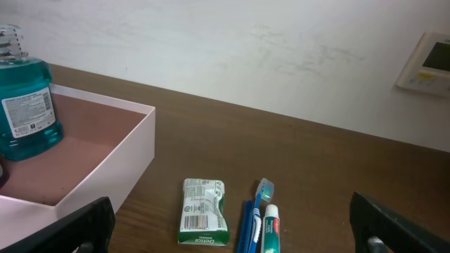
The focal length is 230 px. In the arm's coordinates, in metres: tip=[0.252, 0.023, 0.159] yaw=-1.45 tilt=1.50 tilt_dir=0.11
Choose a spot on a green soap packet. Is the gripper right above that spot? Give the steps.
Green soap packet: at (204, 230)
Going straight down, the gripper lands: below the picture
Error right in the picture: about 0.004 m
Error up in the picture: about 0.090 m
Picture right, in the arm's axes = (cos(yaw), sin(yaw)) = (cos(-1.45), sin(-1.45)) = (0.121, -0.993)
Picture up, in the arm's axes = (-sin(yaw), cos(yaw)) = (0.993, 0.121)
Move = error right * picture right + error up * picture up = 0.004 * (0.121, -0.993) + 0.090 * (0.993, 0.121) = (0.090, 0.007) m
Goal = tip + move = (0.252, 0.023) + (0.090, 0.007) = (0.342, 0.030) m
Distance to move = sqrt(0.090^2 + 0.007^2) = 0.090 m
Lined up (within 0.02 m)? 0.090 >= 0.02, so no
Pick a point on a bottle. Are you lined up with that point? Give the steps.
Bottle: at (31, 133)
Going straight down, the gripper lands: below the picture
Error right in the picture: about -0.249 m
Error up in the picture: about 0.201 m
Picture right, in the arm's axes = (cos(yaw), sin(yaw)) = (cos(-1.45), sin(-1.45)) = (0.121, -0.993)
Picture up, in the arm's axes = (-sin(yaw), cos(yaw)) = (0.993, 0.121)
Move = error right * picture right + error up * picture up = -0.249 * (0.121, -0.993) + 0.201 * (0.993, 0.121) = (0.169, 0.272) m
Goal = tip + move = (0.252, 0.023) + (0.169, 0.272) = (0.421, 0.295) m
Distance to move = sqrt(0.169^2 + 0.272^2) = 0.320 m
Lined up (within 0.02 m)? 0.320 >= 0.02, so no
